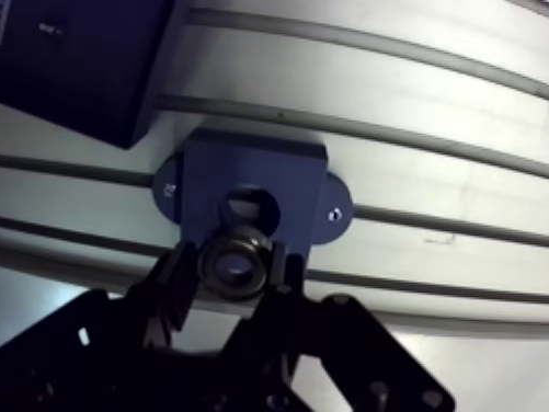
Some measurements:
Assess if the point at (x=331, y=75) is at a larger distance from the camera than the point at (x=194, y=341). no
Where along the depth axis is the point at (x=179, y=102), counting from the camera? [centimeters] Digits only. 23.3
does the camera sit more than 9 cm from the point at (x=407, y=118) yes
Can you see whether the point at (x=548, y=67) or the point at (x=162, y=332) is farther from the camera? point at (x=548, y=67)
depth of the point at (x=160, y=20)
[centimeters] Digits only. 20.4
Not the pixel distance, the real one: how far is the point at (x=407, y=118) from the point at (x=331, y=75)? [centimeters] Digits only. 4.9
